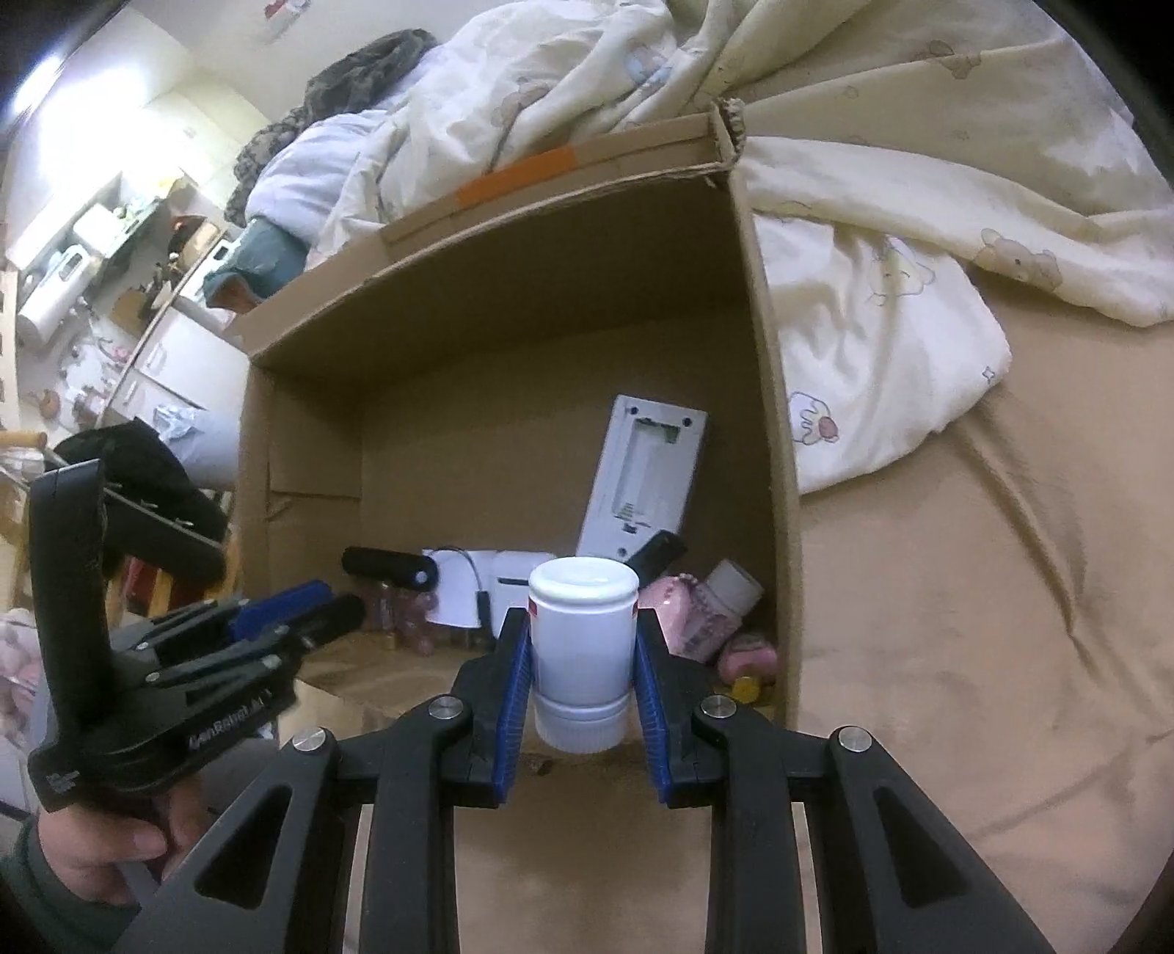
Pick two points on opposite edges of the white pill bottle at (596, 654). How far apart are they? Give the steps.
Actual size ≈ 2.4 cm
Endpoints: (533, 653), (632, 656)
Size in the image = √((632 - 533)² + (656 - 653)²) = 99 px
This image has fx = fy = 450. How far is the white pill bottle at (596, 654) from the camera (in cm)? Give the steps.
Depth = focal length · actual size / size in the image = 450 · 2.4 / 99 = 10.9 cm
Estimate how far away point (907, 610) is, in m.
0.163
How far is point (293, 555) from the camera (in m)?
0.250
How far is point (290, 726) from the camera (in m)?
0.299
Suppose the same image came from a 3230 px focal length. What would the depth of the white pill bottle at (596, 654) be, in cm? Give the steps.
Depth = focal length · actual size / size in the image = 3230 · 2.4 / 99 = 78.3 cm
